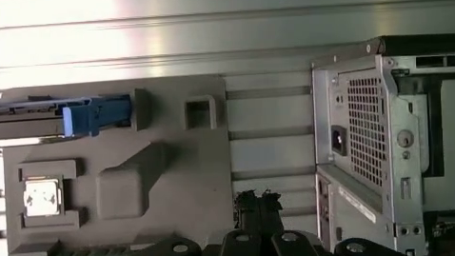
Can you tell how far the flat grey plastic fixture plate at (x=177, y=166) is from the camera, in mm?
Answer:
Approximately 363mm
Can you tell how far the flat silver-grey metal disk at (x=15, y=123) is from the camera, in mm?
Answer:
Approximately 215mm
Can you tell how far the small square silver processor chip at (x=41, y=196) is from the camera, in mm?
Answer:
Approximately 345mm
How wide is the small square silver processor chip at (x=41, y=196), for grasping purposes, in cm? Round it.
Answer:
Approximately 3cm
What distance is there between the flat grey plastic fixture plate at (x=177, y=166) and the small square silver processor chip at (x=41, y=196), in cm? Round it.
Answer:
Approximately 13cm
